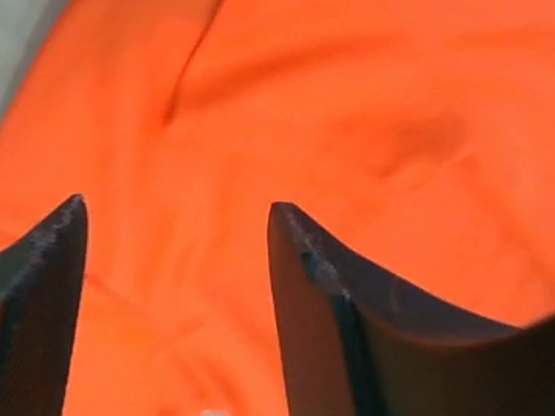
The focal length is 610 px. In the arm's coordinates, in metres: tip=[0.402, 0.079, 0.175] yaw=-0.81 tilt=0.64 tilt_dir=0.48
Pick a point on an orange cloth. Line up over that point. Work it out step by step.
Orange cloth: pixel (357, 24)
Going straight down, the gripper lands at: (119, 96)
Error right in the image ≈ 0.119 m
Error up in the image ≈ 0.033 m
Image right, in the arm's axes = (cos(yaw), sin(yaw)) = (cos(-0.81), sin(-0.81)) = (0.689, -0.724)
Image up, in the arm's axes = (-sin(yaw), cos(yaw)) = (0.724, 0.689)
Move = error right * image right + error up * image up = 0.119 * (0.689, -0.724) + 0.033 * (0.724, 0.689) = (0.106, -0.063) m
Goal = tip + move = (0.402, 0.079) + (0.106, -0.063) = (0.508, 0.016) m
Distance to move = sqrt(0.106^2 + (-0.063)^2) = 0.123 m
Already lined up (within 0.02 m)? 0.123 >= 0.02, so no
